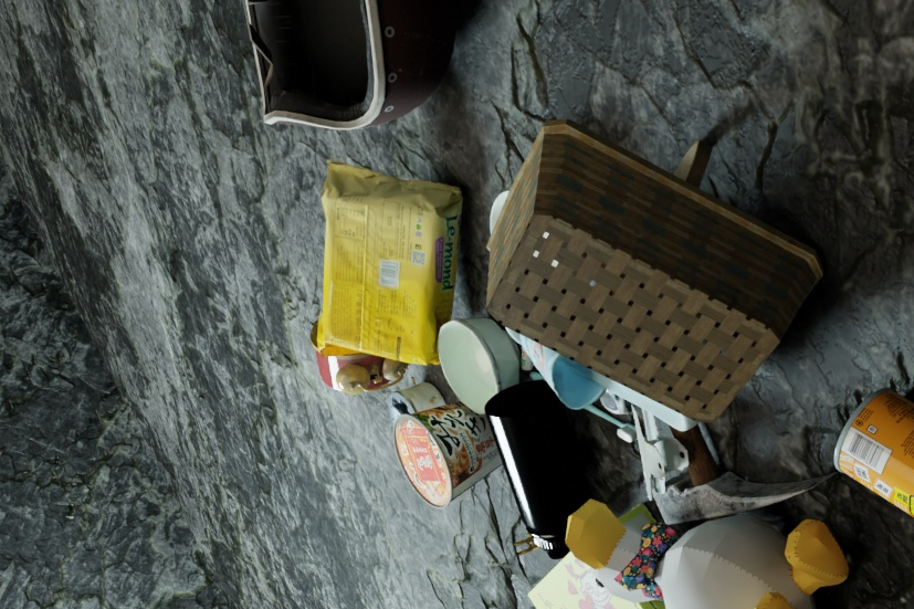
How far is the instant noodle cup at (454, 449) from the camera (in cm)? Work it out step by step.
Edges: (419, 411), (449, 503)
Actual size parallel to the image plane: about 12.0 cm
Size in the image = sqrt((449 - 419)^2 + (503 - 411)^2) = 97 px
Focal length: about 1010 px
Distance = focal length * actual size / size in the image = 1010 * 12.0 / 97 = 124.9 cm
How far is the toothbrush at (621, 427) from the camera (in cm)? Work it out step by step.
Edges: (532, 372), (635, 440)
Actual size parallel to the image plane: about 13.6 cm
Size in the image = sqrt((635 - 532)^2 + (440 - 372)^2) = 123 px
Distance = focal length * actual size / size in the image = 1010 * 13.6 / 123 = 111.7 cm
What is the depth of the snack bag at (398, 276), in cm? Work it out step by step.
Edges: (389, 175), (389, 359)
Actual size parallel to the image plane: about 21.5 cm
Size in the image = 359 - 175 = 184 px
Distance = focal length * actual size / size in the image = 1010 * 21.5 / 184 = 118.0 cm
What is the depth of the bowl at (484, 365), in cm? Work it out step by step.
Edges: (478, 318), (478, 413)
Actual size parallel to the image plane: about 11.2 cm
Size in the image = 413 - 318 = 95 px
Distance = focal length * actual size / size in the image = 1010 * 11.2 / 95 = 119.1 cm
